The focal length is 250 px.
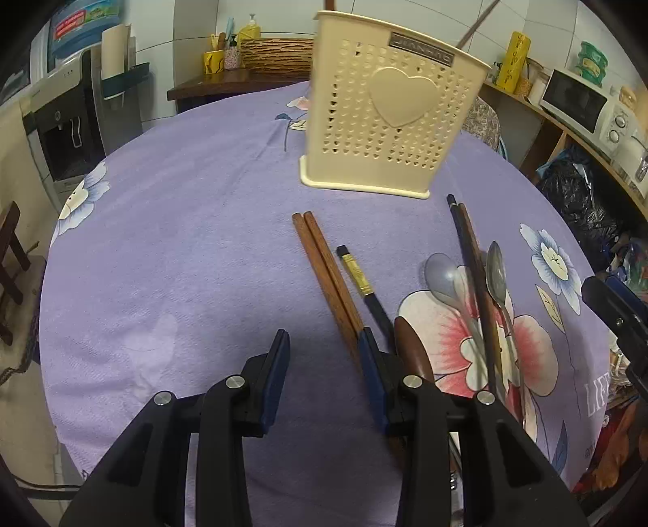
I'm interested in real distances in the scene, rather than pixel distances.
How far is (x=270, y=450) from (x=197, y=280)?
10.8 cm

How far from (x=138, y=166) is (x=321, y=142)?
0.708 ft

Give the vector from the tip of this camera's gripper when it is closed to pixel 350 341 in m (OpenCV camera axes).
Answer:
(0.014, 0.003, 0.002)

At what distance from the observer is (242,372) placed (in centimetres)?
8.4

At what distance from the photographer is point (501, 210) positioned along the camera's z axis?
0.260m

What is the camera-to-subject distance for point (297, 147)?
10.11 inches

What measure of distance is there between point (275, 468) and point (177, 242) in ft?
0.513

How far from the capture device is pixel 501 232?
0.228 metres

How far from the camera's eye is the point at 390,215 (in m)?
0.206

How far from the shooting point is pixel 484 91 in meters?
0.837

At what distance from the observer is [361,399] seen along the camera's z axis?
0.115 meters

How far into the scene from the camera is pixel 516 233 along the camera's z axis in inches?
9.31

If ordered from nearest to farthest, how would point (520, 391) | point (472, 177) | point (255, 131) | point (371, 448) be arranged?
point (371, 448), point (520, 391), point (255, 131), point (472, 177)

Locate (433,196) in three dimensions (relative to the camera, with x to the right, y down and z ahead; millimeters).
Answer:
(117, -82, 241)

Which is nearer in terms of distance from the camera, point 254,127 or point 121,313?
point 121,313

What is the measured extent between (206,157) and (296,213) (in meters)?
0.139

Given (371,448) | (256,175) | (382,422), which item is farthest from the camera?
(256,175)

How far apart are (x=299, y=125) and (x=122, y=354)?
0.323 metres

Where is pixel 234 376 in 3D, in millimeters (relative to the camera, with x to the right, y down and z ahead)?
(-31, 36, 77)

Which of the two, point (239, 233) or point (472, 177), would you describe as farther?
point (472, 177)

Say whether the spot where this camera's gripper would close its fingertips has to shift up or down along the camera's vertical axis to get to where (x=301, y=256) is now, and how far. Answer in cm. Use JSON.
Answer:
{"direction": "up", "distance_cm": 4.6}

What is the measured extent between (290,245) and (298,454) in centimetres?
12.9

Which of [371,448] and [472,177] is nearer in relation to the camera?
[371,448]

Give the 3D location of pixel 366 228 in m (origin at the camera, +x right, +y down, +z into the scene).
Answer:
(0.033, -0.035, 0.192)

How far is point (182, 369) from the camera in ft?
0.356

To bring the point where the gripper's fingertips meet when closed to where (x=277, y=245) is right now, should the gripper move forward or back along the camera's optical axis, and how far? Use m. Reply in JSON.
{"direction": "forward", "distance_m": 0.037}

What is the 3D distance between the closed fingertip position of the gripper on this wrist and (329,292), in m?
0.030
